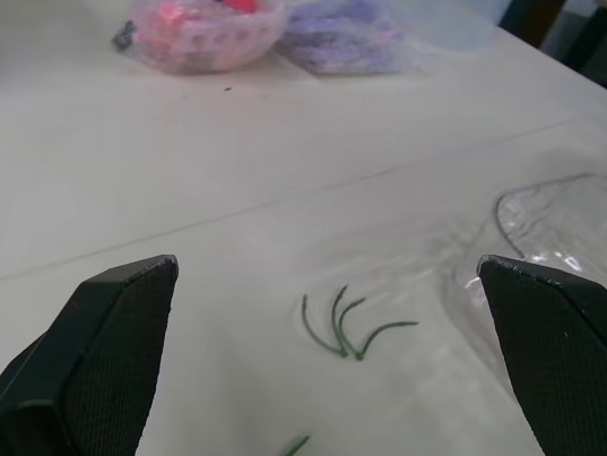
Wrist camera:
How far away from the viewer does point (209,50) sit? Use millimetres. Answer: 410
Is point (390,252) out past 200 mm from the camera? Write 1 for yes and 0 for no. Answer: 1
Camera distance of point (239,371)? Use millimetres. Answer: 216
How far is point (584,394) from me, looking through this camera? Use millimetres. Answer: 68
